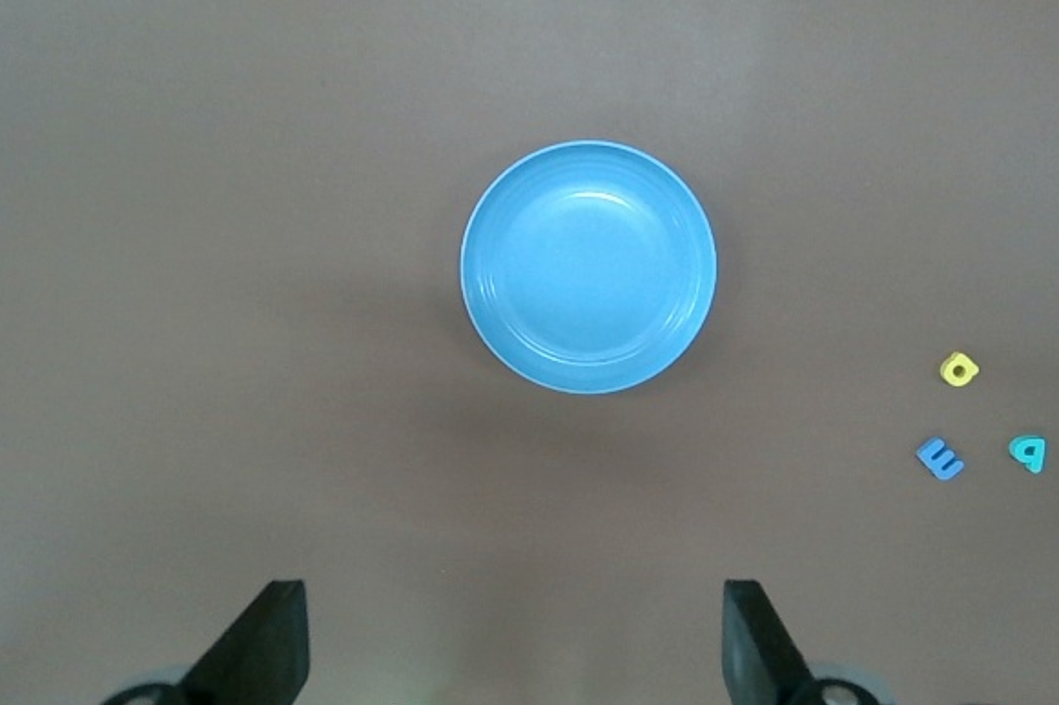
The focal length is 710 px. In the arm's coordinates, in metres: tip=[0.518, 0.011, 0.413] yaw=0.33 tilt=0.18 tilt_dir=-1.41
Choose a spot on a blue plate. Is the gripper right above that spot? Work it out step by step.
Blue plate: pixel (591, 266)
Where the gripper would land: (563, 269)
Gap right in the image ≈ 0.023 m
Gap up in the image ≈ 0.002 m
Image right, in the arm's axes = (cos(yaw), sin(yaw)) = (cos(0.33), sin(0.33)) = (0.946, 0.324)
Image up, in the arm's axes = (-sin(yaw), cos(yaw)) = (-0.324, 0.946)
Move = gap right × image right + gap up × image up = 0.023 × (0.946, 0.324) + 0.002 × (-0.324, 0.946) = (0.021, 0.009) m
Goal = tip + move = (0.518, 0.011) + (0.021, 0.009) = (0.539, 0.020) m
Distance to move = √(0.021² + 0.009²) = 0.023 m
Lined up (within 0.02 m)? 0.023 ≥ 0.02, so no
